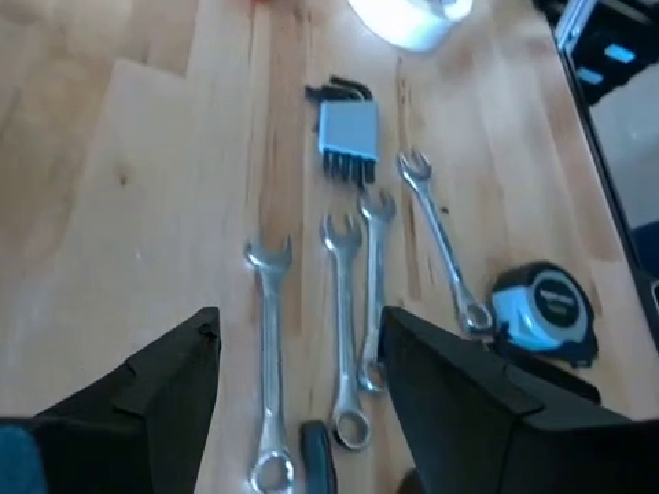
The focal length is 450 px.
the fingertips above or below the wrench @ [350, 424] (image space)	Above.
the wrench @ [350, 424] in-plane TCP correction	3.5 centimetres right; 11.4 centimetres down.
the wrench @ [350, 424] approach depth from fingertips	9.6 centimetres.
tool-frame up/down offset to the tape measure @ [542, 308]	7.6 centimetres down.
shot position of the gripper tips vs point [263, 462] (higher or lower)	Higher.
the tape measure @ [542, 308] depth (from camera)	28.5 centimetres.
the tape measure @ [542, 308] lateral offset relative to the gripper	16.7 centimetres right.
